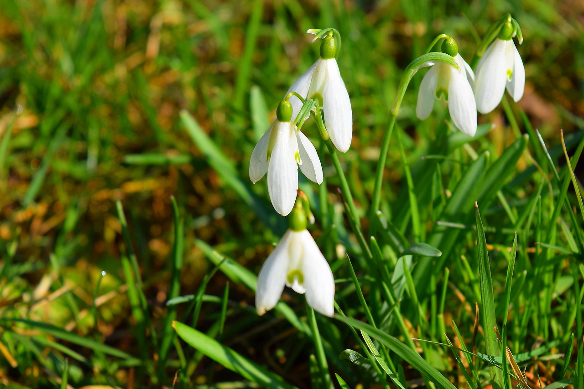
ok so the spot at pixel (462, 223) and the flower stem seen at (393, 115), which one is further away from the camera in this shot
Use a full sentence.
When the spot at pixel (462, 223) and the flower stem seen at (393, 115) are compared by camera distance, the farther is the spot at pixel (462, 223).
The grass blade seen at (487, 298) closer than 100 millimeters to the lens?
no
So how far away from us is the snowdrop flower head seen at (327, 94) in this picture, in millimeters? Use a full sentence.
Looking through the camera, the snowdrop flower head seen at (327, 94) is about 189 millimeters away.
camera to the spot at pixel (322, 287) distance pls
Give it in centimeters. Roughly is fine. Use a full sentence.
The spot at pixel (322, 287) appears at a camera distance of 17 centimeters.
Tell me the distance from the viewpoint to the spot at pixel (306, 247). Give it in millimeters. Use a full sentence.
The camera is separated from the spot at pixel (306, 247) by 171 millimeters.
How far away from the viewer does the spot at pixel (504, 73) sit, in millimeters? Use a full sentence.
Seen from the camera, the spot at pixel (504, 73) lies at a depth of 203 millimeters.
